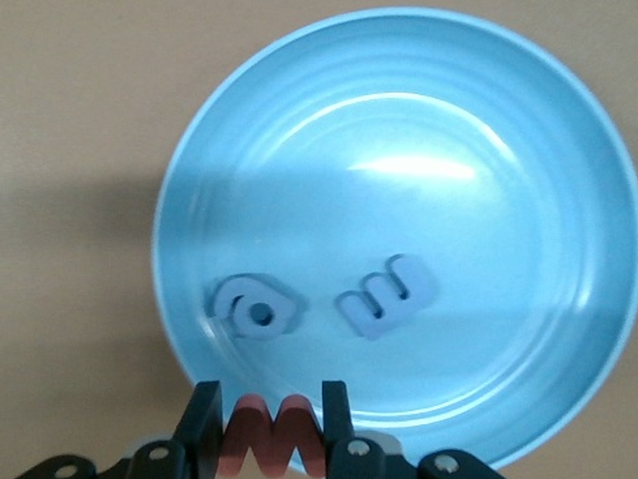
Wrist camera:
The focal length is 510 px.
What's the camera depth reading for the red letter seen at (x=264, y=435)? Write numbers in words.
fourteen centimetres
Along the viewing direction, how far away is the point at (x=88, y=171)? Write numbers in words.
twenty-two centimetres
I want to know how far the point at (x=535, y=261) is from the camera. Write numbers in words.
twenty-two centimetres
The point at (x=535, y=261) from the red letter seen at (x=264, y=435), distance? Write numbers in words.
fourteen centimetres
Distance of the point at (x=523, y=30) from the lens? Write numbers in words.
twenty-two centimetres
